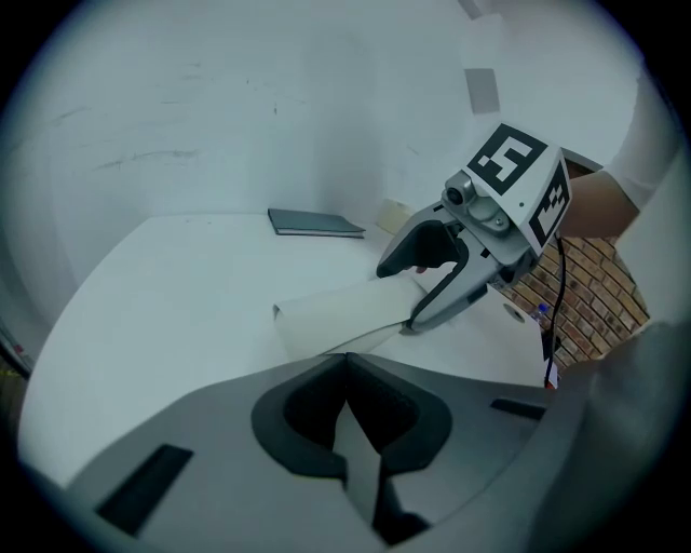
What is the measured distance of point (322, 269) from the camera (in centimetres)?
24.3

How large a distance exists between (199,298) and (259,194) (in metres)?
0.338

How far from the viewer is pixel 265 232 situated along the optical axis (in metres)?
0.303

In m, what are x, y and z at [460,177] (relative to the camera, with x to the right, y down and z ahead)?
(0.104, -0.090, 0.119)

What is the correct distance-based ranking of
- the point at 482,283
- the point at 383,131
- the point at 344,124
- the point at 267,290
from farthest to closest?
the point at 383,131 > the point at 344,124 > the point at 267,290 > the point at 482,283

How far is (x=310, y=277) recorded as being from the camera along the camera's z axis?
0.712ft

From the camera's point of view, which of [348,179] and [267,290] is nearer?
[267,290]

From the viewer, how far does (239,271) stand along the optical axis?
0.610ft

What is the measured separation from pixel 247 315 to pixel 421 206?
81.2 cm

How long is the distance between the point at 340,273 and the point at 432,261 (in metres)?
0.131

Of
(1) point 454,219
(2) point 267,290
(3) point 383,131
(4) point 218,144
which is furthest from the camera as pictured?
(3) point 383,131

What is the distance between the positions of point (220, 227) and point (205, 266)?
151 mm

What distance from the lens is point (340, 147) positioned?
1.300 ft

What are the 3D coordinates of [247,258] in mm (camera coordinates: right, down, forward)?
(-143, -24, 214)

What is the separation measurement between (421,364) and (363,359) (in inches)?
3.27

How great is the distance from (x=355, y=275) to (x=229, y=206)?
367 mm

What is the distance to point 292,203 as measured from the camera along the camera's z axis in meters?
0.424

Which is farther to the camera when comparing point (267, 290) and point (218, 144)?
point (218, 144)

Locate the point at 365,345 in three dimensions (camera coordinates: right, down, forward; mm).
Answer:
(17, 63, 138)

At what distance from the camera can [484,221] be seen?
0.108 metres

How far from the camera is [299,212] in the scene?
1.429 ft

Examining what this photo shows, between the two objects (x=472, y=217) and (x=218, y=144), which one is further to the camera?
(x=218, y=144)

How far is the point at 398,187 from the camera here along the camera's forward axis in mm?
580
